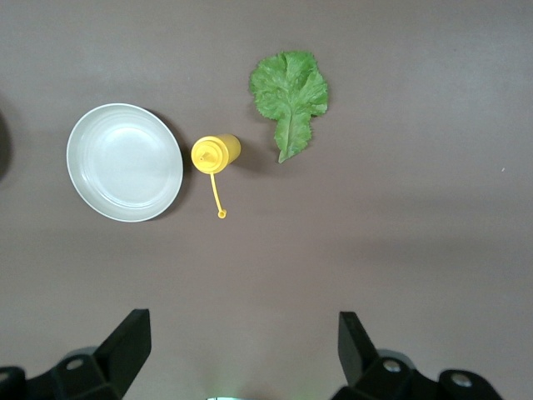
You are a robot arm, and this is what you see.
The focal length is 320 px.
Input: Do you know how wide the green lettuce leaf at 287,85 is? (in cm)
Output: Looks like 10.5 centimeters.
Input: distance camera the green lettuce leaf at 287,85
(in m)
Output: The camera is 0.496 meters from the green lettuce leaf at 287,85.
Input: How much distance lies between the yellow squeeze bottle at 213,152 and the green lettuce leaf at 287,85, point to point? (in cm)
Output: It's about 18.6 centimeters.
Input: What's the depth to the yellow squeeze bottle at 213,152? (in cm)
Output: Roughly 39.0 centimeters from the viewpoint.
